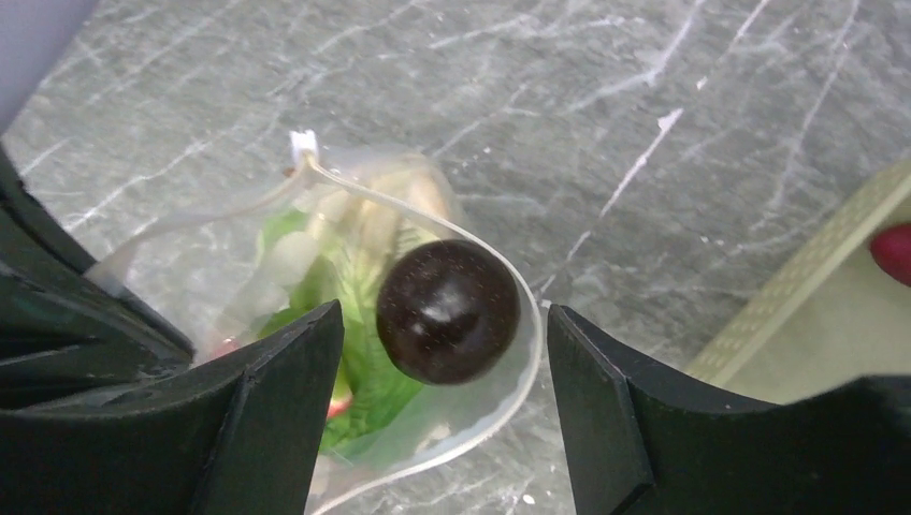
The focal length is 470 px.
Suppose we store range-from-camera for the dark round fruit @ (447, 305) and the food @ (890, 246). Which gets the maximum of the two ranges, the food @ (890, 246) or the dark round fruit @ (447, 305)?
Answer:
the food
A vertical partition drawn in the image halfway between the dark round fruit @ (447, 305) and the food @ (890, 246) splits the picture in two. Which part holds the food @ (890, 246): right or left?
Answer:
right
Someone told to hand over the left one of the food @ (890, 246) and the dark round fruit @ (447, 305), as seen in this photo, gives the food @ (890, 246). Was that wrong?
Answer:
yes
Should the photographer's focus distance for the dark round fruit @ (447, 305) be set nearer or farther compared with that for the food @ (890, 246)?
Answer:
nearer
